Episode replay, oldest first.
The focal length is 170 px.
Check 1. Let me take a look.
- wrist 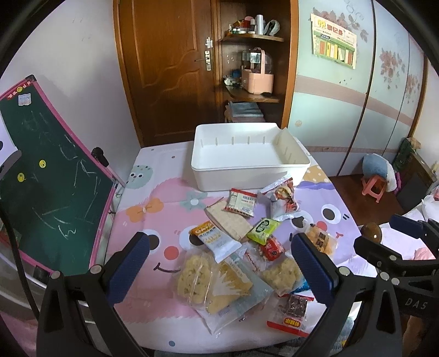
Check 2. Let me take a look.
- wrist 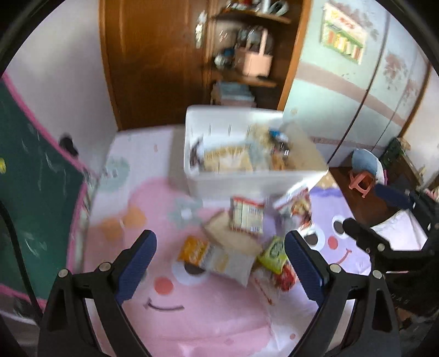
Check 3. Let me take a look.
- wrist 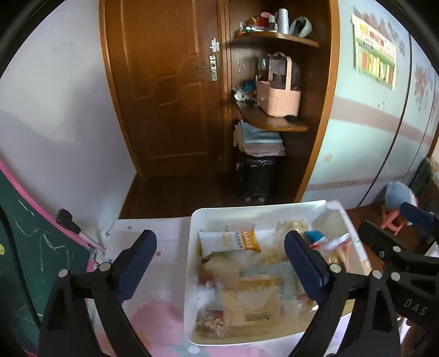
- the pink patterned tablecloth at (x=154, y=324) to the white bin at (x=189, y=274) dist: 15 cm
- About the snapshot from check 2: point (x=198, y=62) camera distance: 109 cm
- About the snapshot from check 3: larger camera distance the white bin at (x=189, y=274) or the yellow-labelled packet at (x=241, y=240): The yellow-labelled packet
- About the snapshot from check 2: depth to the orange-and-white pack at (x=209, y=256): 26 cm
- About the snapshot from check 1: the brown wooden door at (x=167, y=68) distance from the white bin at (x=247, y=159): 126 cm
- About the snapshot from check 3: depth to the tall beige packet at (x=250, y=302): 23 cm
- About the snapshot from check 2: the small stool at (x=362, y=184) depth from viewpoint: 131 cm
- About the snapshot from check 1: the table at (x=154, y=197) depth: 45 cm
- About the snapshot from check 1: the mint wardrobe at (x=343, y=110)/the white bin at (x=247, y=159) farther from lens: The mint wardrobe
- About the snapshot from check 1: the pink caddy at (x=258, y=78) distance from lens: 91 cm
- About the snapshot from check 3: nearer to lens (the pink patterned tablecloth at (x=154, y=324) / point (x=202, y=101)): The pink patterned tablecloth at (x=154, y=324)
